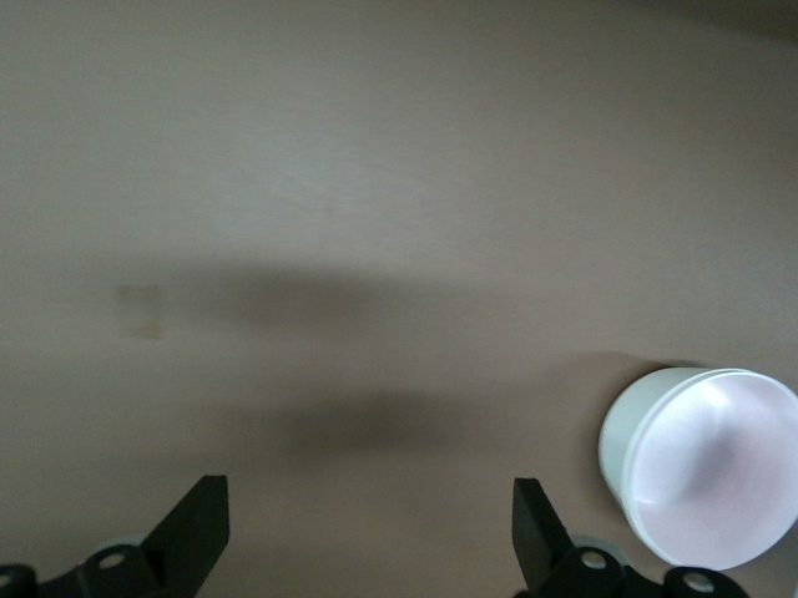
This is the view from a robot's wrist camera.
how far ahead of the gripper tips is the pink bowl at (717,467) along its axis
Give it in cm. -> 14.7 cm.
Would a 8.6 cm advance of the TCP along its approach vector fall short of the white bowl at (624,436)? -> Yep.
How far left or right of the fingertips is the white bowl at (624,436)? Give it in cm. -> 13.7 cm to the right.
Looking at the gripper, is the pink bowl at (717,467) off to its left or its right? -> Right.
